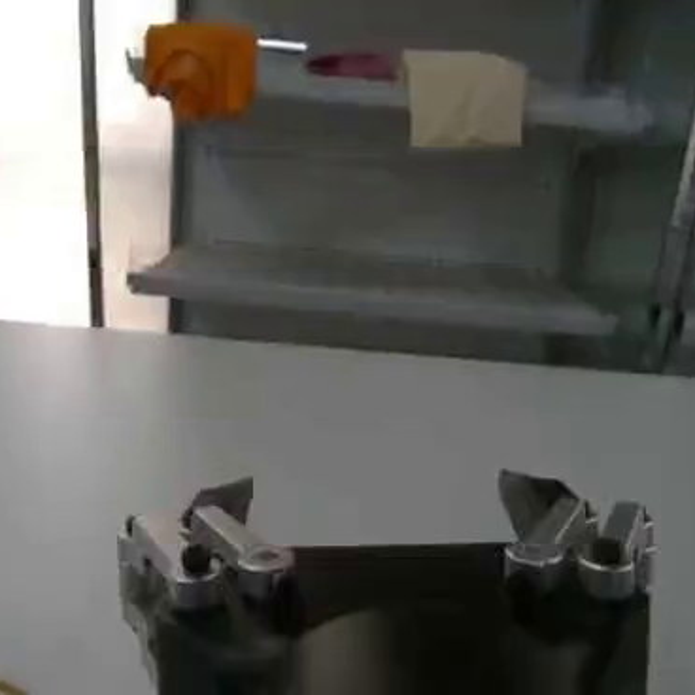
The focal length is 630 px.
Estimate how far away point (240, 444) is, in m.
0.407
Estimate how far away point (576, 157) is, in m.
1.419
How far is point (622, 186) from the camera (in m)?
1.398
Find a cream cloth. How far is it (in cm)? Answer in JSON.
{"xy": [465, 85], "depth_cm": 104.9}
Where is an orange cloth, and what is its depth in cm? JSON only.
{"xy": [201, 57], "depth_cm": 102.5}
